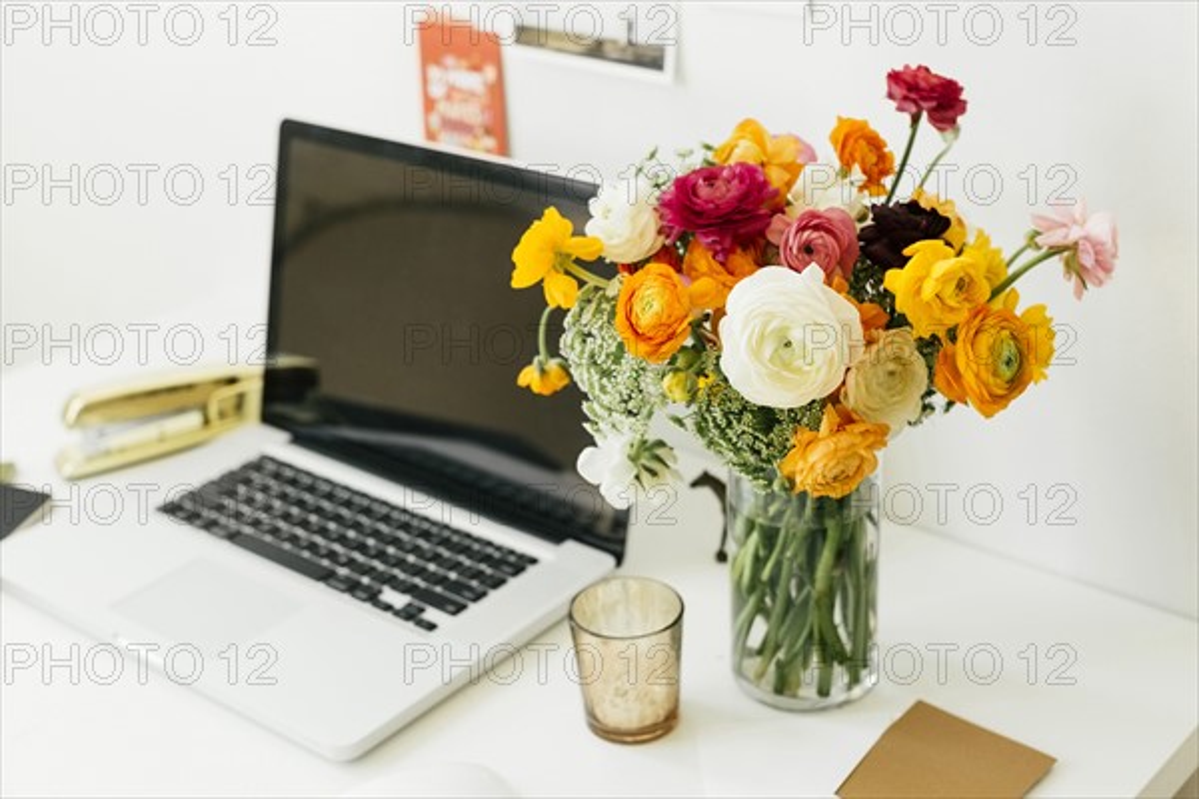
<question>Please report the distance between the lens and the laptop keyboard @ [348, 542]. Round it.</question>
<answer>approximately 149 cm</answer>
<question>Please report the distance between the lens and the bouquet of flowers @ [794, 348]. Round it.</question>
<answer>approximately 118 cm</answer>
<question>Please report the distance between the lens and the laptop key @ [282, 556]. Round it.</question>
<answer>approximately 149 cm</answer>
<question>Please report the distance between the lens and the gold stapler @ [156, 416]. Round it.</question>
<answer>approximately 163 cm</answer>
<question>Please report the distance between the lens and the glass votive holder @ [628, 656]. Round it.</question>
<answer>approximately 132 cm</answer>
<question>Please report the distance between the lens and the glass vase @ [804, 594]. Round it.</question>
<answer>approximately 134 cm</answer>
